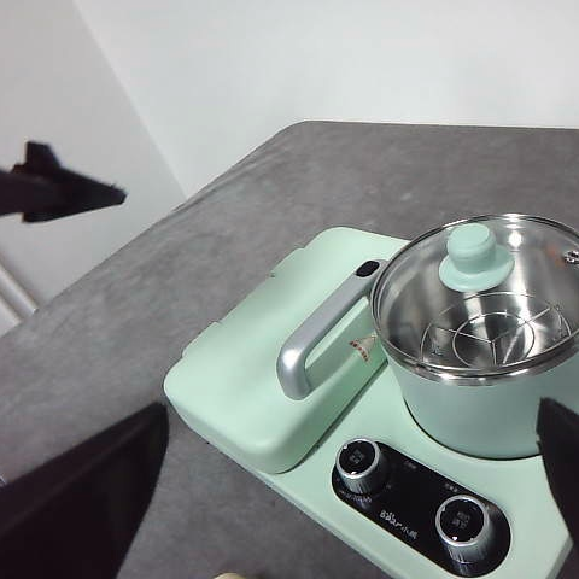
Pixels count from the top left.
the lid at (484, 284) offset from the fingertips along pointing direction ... 21.9cm
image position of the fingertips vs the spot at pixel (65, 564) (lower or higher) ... Higher
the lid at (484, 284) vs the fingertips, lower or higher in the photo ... Higher
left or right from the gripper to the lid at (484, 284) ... Right
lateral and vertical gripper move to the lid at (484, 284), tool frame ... Right by 8.4cm; down by 5.1cm
